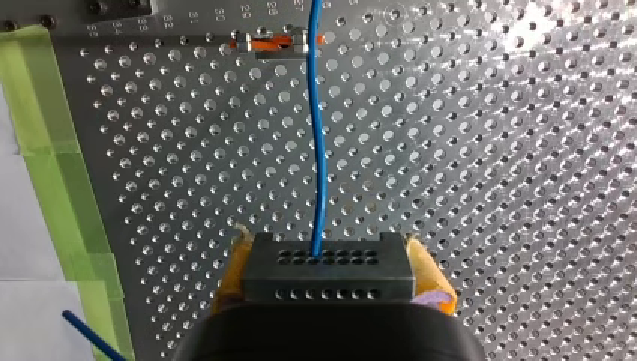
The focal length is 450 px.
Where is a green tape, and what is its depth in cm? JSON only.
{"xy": [29, 72], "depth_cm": 35.9}
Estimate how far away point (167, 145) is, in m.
0.374
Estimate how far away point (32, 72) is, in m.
0.359
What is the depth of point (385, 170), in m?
0.376
